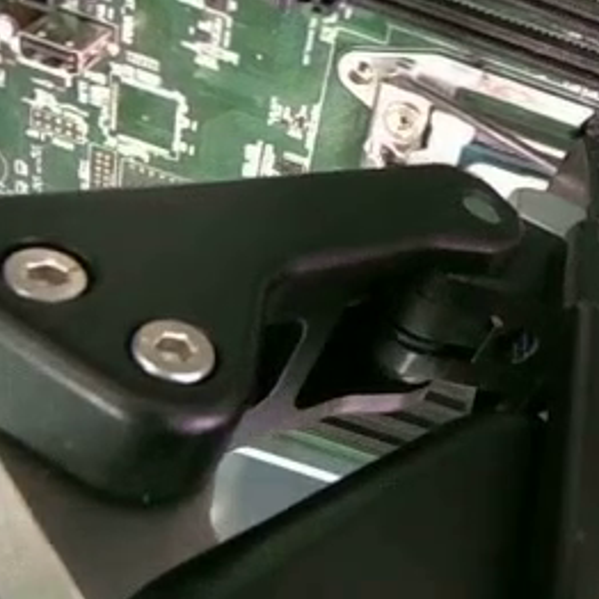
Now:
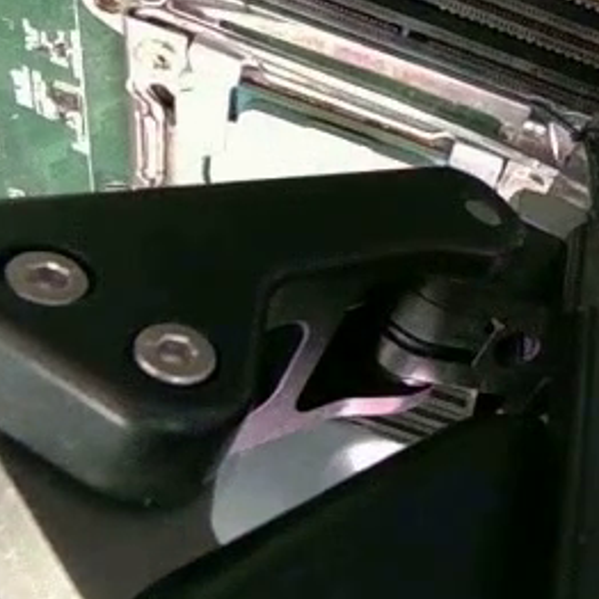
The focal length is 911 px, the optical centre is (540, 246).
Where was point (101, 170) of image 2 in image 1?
hidden
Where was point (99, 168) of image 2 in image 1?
hidden
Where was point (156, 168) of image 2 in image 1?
hidden
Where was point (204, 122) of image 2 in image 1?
hidden
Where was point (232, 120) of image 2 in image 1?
hidden
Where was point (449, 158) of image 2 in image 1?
out of view
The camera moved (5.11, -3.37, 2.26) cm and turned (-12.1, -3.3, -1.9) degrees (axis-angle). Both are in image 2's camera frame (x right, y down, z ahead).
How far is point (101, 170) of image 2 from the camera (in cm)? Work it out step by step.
In image 1: hidden, so can't triangulate
Depth ≈ 19.5 cm
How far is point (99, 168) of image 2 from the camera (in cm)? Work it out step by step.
In image 1: hidden, so can't triangulate
Depth ≈ 19.4 cm
